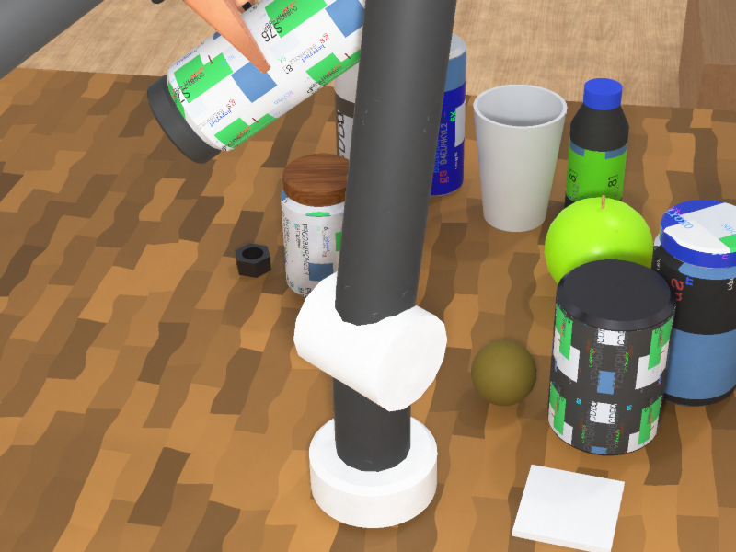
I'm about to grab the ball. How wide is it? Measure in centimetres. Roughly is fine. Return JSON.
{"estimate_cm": 4}

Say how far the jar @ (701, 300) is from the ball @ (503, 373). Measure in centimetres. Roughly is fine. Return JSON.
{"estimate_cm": 14}

